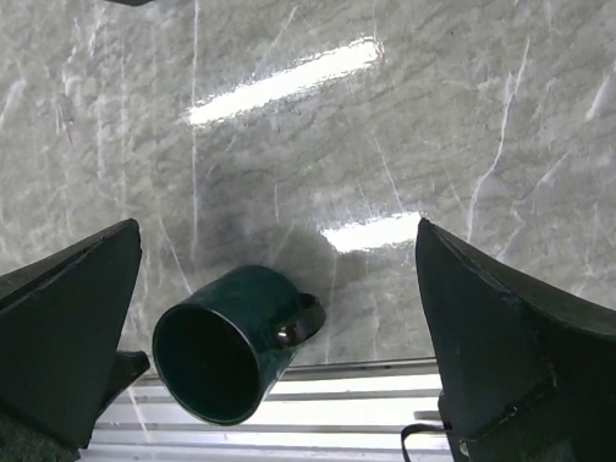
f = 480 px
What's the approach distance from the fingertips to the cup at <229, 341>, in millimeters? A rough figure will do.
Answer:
Projected onto the approach axis, the distance from the fingertips to the cup at <229, 341> comes to 65 mm.
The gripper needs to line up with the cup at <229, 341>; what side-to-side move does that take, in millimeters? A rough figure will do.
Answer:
Centering the tool tip on the cup at <229, 341> calls for a sideways translation of 47 mm to the left.
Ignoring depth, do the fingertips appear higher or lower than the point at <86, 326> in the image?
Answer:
The fingertips are higher in the image.
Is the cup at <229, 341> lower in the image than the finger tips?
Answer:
Yes.
